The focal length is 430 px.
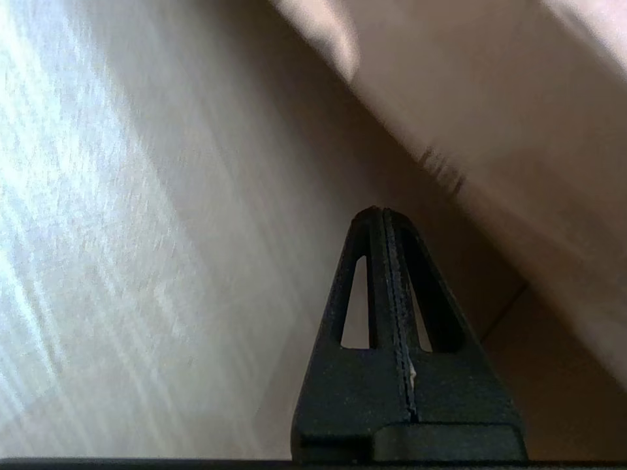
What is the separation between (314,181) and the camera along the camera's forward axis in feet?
0.627

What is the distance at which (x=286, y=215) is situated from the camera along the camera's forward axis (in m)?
0.180

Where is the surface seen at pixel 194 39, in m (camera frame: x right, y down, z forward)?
(-0.046, -0.077, 0.170)

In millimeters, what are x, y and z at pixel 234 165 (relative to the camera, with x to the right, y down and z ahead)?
(-31, -28, 172)

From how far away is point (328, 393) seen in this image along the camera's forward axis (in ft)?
0.247

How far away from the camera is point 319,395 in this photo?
2.95 inches

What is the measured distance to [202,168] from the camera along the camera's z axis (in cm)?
16.4

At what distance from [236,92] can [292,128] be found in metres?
0.028

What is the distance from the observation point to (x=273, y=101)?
18.5 cm

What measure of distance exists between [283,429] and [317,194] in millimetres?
98

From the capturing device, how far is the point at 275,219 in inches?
6.98

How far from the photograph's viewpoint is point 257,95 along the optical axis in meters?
0.181
